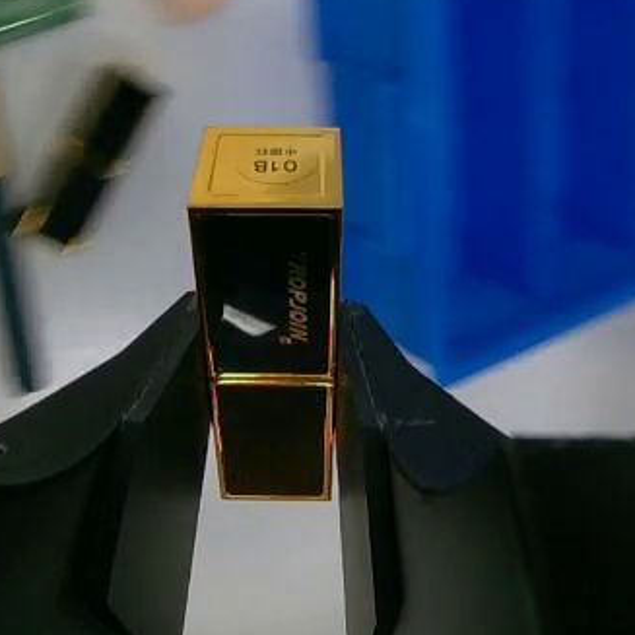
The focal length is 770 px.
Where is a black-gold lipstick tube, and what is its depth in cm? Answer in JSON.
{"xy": [268, 187], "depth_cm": 11.1}
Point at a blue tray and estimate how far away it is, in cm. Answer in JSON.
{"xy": [587, 94], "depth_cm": 42.2}
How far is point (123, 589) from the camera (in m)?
0.074
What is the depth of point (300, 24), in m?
0.345
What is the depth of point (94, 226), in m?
0.318
